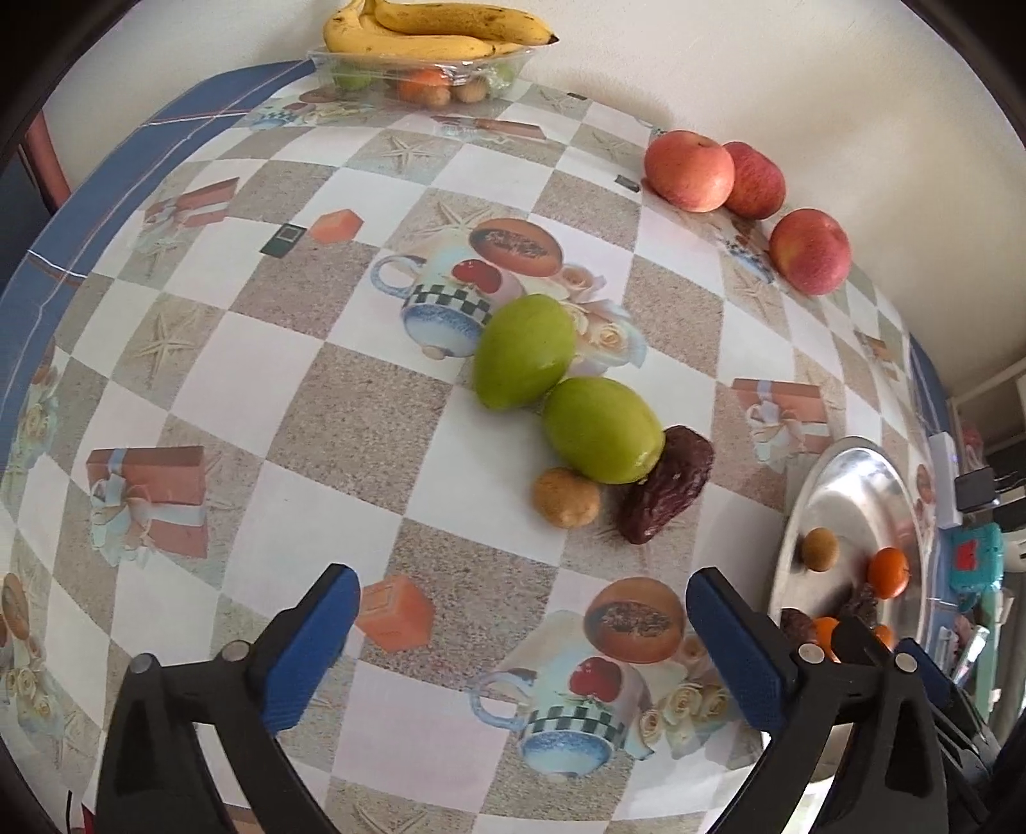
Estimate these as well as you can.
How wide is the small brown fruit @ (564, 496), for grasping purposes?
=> 2.7 centimetres
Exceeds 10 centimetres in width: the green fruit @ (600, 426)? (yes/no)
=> no
